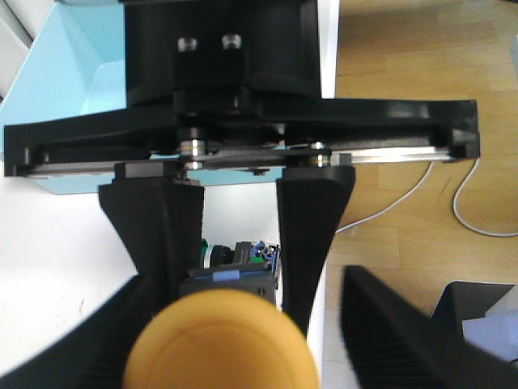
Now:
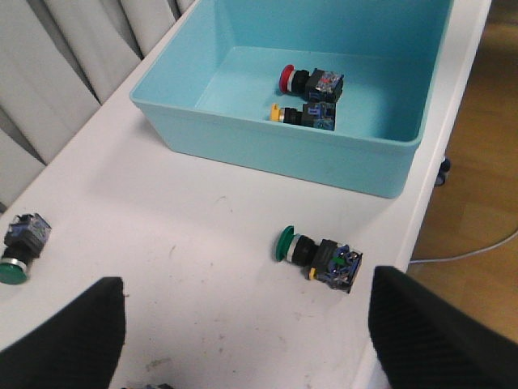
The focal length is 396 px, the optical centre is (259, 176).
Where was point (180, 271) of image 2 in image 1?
hidden
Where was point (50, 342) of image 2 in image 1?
on the gripper
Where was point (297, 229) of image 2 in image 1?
[208, 240]
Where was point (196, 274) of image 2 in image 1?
hidden
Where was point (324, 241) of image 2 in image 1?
[238, 244]
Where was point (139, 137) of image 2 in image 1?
[15, 190]
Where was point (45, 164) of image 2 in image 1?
out of view
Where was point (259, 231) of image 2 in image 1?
hidden
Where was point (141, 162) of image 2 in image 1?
[24, 217]
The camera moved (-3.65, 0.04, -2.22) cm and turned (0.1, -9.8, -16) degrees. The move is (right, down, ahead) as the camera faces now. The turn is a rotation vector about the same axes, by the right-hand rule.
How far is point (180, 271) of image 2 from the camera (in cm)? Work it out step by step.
In image 1: hidden, so can't triangulate
Estimated depth ≈ 41.8 cm
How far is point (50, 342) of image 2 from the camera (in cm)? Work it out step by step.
In image 1: it moves with the camera, so can't triangulate
Estimated depth ≈ 7.5 cm
